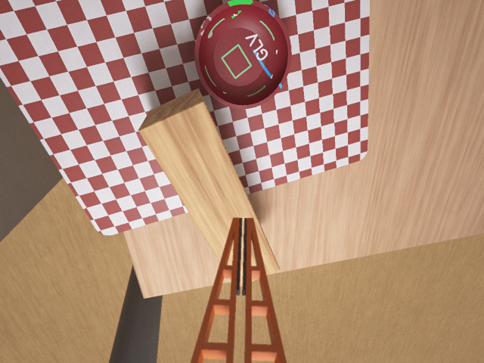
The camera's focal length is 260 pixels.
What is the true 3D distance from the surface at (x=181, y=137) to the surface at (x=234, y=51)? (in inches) 5
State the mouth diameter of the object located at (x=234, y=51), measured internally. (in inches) 4
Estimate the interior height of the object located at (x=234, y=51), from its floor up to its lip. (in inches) 1
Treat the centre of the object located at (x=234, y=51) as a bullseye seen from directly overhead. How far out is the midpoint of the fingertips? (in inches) 3
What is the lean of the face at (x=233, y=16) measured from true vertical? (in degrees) 46
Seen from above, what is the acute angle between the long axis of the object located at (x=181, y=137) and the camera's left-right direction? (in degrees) 68
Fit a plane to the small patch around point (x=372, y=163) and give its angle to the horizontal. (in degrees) 0
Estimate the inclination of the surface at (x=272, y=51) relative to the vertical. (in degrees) 52
